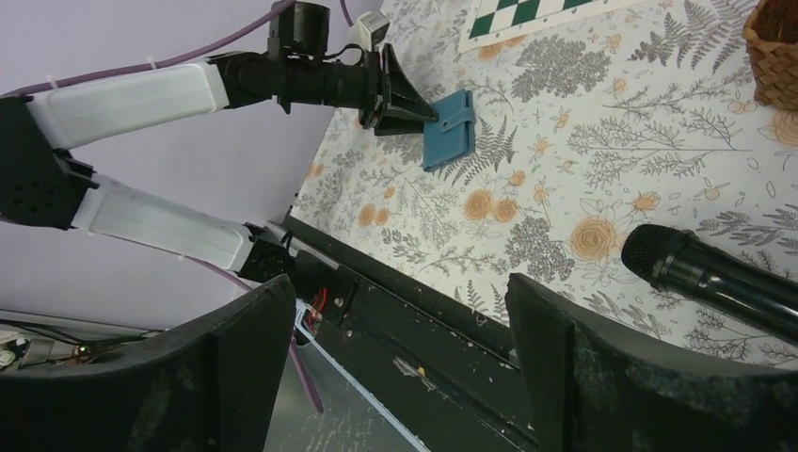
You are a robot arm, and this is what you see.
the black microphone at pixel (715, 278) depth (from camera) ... 26.6 cm
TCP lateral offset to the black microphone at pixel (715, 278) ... Right: 20.7 cm
